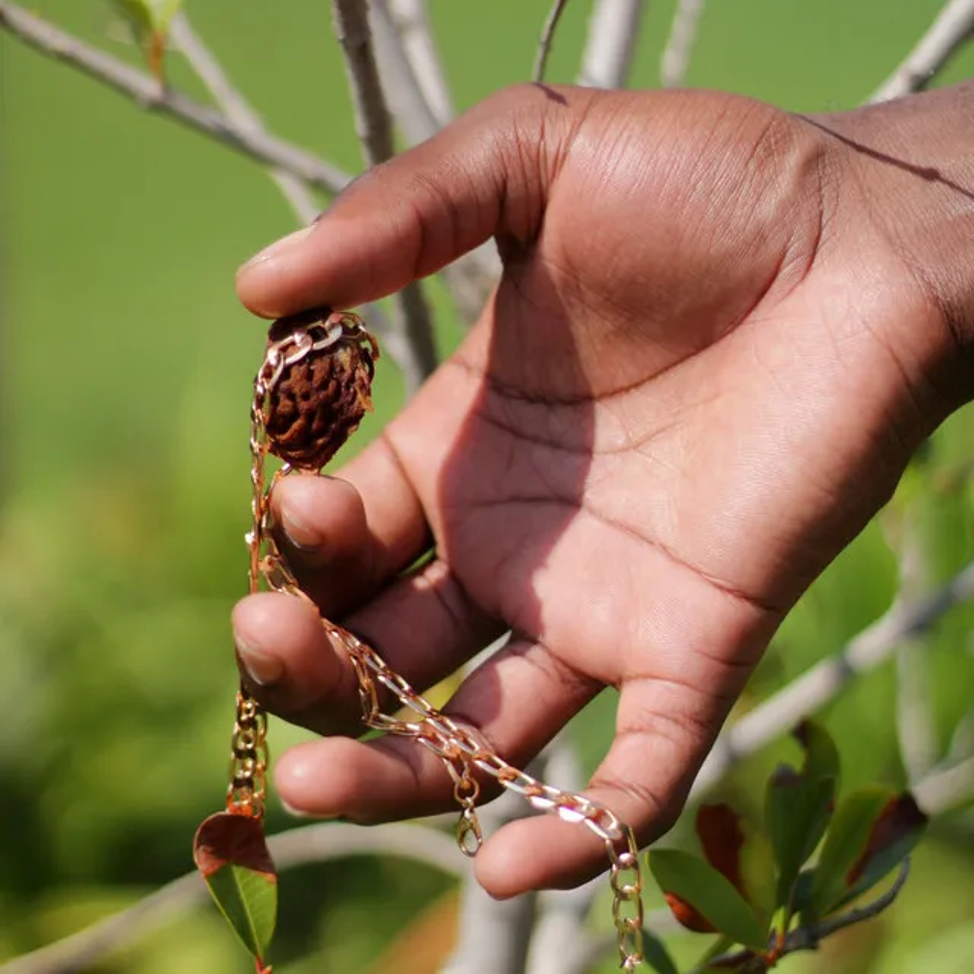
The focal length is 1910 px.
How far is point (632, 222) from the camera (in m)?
0.343
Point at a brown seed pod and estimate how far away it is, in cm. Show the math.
Pixel: (318, 385)
Edges: (300, 467), (335, 314)
Apparent size = sqrt((335 - 300)^2 + (467 - 314)^2) = 157 px
Real size: about 2.6 cm
Distance = focal length * real size / apparent size = 1910 * 2.6 / 157 = 31.6 cm
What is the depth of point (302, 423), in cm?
31.4
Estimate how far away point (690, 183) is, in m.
0.344
